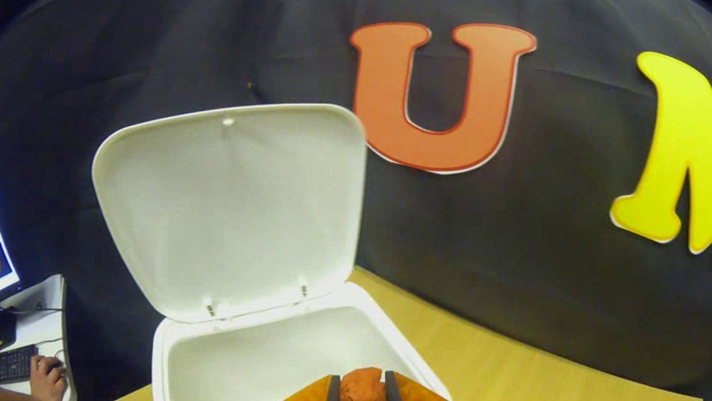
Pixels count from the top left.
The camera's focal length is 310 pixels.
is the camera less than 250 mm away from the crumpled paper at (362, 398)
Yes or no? yes
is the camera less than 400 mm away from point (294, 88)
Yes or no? no
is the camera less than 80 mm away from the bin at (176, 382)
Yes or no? no
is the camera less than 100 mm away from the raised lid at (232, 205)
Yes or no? no
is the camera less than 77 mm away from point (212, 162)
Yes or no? no
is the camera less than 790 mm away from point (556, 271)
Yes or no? yes
